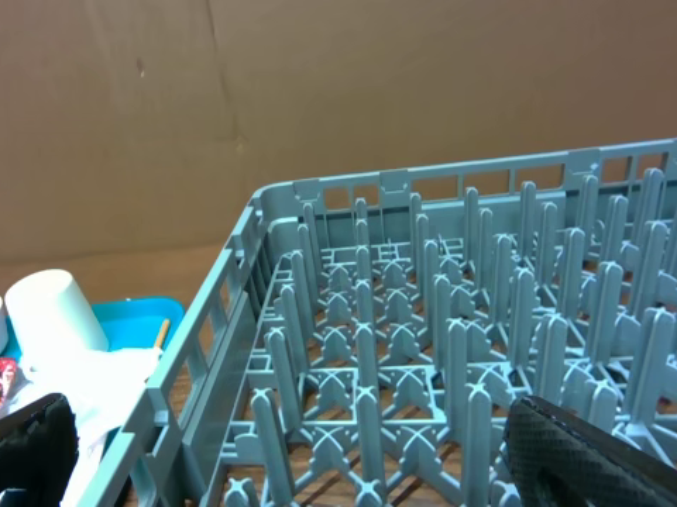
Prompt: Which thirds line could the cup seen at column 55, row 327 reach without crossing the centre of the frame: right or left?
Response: left

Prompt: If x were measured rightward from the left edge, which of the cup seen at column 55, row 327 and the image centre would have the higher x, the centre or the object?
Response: the centre

